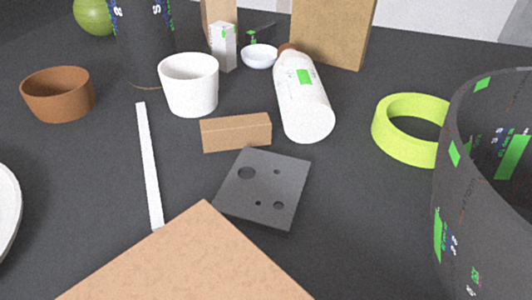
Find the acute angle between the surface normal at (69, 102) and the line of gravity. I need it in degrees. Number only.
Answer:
88
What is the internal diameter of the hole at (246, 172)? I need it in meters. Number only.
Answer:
0.016
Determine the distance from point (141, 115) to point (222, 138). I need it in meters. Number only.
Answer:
0.107
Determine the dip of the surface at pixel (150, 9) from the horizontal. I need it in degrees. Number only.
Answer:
90
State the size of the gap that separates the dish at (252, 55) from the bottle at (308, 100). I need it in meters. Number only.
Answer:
0.008
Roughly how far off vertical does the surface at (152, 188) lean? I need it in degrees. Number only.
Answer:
90
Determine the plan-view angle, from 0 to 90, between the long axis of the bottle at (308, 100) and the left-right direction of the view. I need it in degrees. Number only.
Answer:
85
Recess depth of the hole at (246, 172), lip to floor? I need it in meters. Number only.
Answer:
0.006
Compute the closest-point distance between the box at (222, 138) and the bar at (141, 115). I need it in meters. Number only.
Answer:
0.047
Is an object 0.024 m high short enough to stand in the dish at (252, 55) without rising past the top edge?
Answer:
no
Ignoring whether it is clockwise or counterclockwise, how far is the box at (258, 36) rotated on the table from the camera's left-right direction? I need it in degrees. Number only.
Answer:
52
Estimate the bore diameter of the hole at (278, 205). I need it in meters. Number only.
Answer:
0.009
